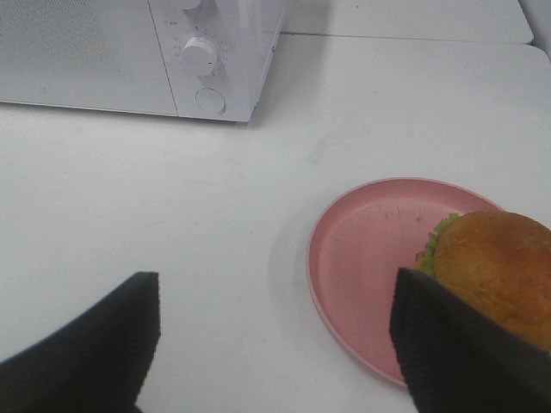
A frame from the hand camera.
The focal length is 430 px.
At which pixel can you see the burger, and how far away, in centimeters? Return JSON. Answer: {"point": [496, 257], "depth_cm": 29.5}
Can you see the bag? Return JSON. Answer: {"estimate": false}
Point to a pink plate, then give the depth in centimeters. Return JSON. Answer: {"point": [370, 241], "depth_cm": 42.7}
